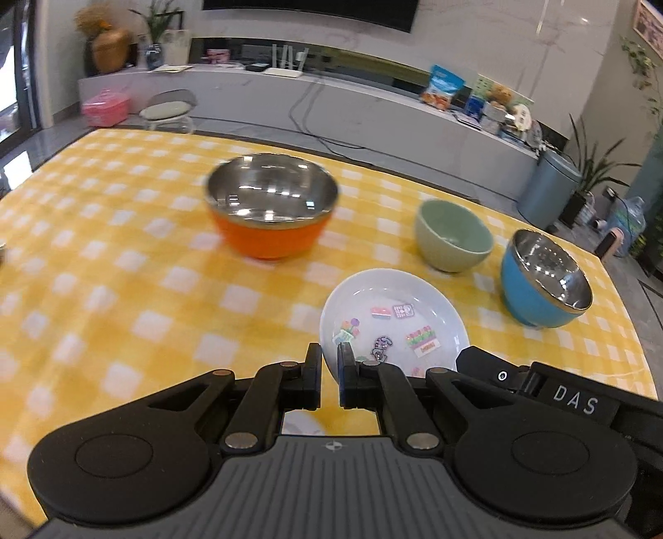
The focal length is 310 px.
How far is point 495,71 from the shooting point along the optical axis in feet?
4.153

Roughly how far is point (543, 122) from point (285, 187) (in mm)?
1909

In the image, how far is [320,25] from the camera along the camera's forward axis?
1282mm

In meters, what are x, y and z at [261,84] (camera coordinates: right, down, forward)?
(-0.363, -1.000, 1.357)

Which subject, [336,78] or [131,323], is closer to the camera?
[131,323]

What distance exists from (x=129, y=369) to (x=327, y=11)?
173.3 cm

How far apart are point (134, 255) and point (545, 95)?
2052mm

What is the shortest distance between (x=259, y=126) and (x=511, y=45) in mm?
1513

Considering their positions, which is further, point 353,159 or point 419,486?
point 353,159

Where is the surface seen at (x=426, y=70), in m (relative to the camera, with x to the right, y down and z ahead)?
(0.524, -1.138, 1.376)

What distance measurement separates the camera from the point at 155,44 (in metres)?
1.274

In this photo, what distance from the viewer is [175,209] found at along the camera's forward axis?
33.0 cm

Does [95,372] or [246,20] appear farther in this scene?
[246,20]

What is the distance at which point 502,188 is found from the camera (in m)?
1.512

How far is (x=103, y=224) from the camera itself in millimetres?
289

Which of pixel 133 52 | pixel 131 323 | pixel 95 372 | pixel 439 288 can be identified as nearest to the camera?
pixel 95 372

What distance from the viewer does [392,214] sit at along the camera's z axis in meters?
0.401

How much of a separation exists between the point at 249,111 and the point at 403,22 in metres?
0.956

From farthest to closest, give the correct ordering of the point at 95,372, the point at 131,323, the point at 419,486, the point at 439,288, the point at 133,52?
the point at 133,52 > the point at 439,288 > the point at 131,323 > the point at 95,372 > the point at 419,486

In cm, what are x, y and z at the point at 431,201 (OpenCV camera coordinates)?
(11.8, -8.9, 34.6)

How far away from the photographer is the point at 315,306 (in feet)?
0.900

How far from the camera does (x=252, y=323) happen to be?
0.250 meters

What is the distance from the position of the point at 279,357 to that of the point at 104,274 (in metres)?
0.195
